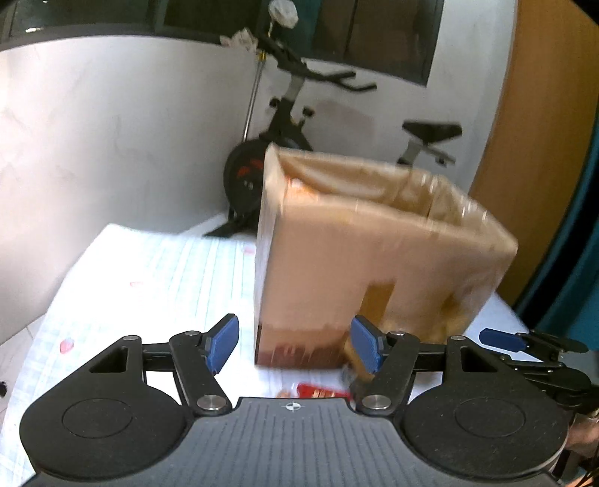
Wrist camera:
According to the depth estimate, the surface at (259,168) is one thousand one hundred sixty-three millimetres from the camera.
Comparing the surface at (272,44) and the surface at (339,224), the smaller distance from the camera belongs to the surface at (339,224).
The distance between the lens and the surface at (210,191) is one thousand two hundred seventy-six millimetres.
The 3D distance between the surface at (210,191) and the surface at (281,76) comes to seven hundred seven millimetres.
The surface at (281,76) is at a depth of one thousand two hundred thirty millimetres.
